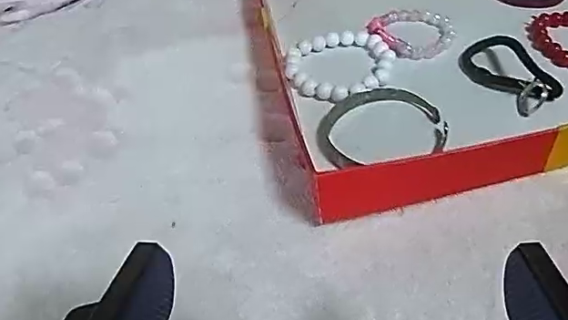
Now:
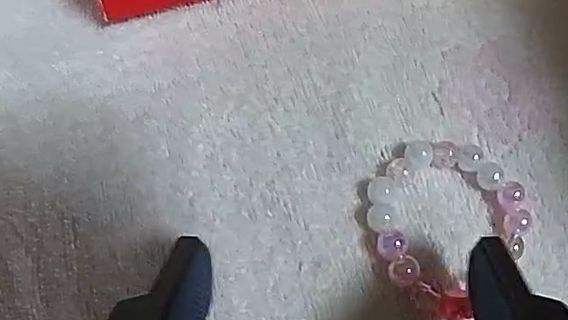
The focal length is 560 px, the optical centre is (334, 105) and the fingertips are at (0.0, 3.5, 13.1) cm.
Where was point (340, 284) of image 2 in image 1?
out of view
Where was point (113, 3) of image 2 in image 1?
[327, 212]
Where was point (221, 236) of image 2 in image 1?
out of view
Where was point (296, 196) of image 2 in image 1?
out of view
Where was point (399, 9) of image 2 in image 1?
[532, 213]
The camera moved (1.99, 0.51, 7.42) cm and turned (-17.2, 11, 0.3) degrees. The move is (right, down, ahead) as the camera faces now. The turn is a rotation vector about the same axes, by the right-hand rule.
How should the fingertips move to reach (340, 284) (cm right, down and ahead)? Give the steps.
Match in image 1: out of view, so can't triangulate
Estimated depth ≈ 13.4 cm
Right of the camera ≈ 0.2 cm
Down from the camera ≈ 4.5 cm
From the fingertips = (right, down, depth) − fingertips = (0.2, 4.5, 13.4) − (0.0, 3.5, 13.1) = (0.2, 1.0, 0.3) cm
Would the fingertips close on that exact spot? maybe
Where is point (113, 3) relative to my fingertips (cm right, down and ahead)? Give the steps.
Match in image 1: (327, 212)
Lens distortion: too large to triangulate
Estimated depth ≈ 16.6 cm
Right of the camera ≈ -7.0 cm
Down from the camera ≈ -3.2 cm
From the fingertips = (right, down, depth) − fingertips = (-7.0, -3.2, 16.6) − (0.0, 3.5, 13.1) = (-7.0, -6.7, 3.5) cm
Would the fingertips close on that exact spot? no
